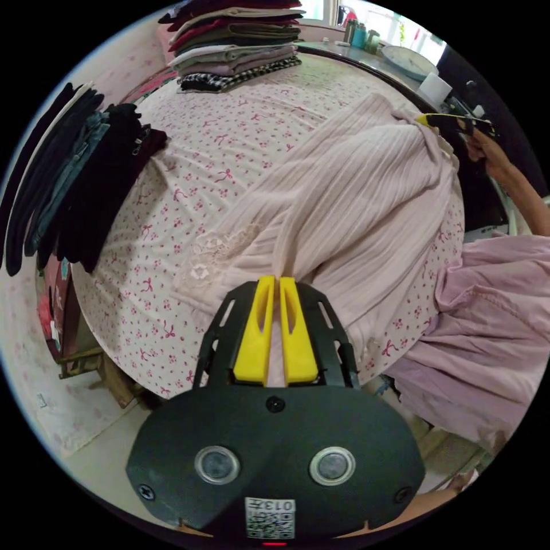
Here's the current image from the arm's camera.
Operator: distance from camera to the spot at 141,329? Give it in m. Digits only.
Robot: 0.229
Operator: How far away from the viewer does the spot at 135,297 sit? Give it in m. Digits only.
Robot: 0.231
Operator: Camera distance of the spot at 275,177? Give it in m. Digits only.
Robot: 0.205
